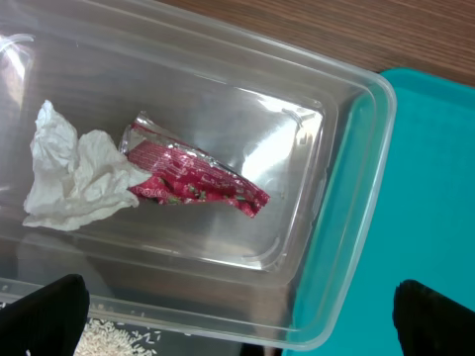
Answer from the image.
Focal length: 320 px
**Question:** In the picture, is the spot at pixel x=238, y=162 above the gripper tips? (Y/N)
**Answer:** Y.

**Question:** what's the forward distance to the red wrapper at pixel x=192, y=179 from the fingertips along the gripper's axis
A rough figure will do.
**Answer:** Estimated 0.16 m.

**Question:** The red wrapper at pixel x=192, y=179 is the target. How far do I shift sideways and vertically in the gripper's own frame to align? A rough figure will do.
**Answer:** You'd move 0.04 m left and 0.04 m down.

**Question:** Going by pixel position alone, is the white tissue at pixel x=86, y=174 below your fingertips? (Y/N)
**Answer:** N.

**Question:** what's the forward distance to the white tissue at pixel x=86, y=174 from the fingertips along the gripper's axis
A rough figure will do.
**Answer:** Estimated 0.14 m.

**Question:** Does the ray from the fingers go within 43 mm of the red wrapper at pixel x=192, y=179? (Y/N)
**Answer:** N

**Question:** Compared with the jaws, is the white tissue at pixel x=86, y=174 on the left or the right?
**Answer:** Left, judging by the image.

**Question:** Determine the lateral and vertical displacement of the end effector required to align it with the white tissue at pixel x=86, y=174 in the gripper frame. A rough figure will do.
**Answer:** You'd move 0.12 m left and 0.03 m down.

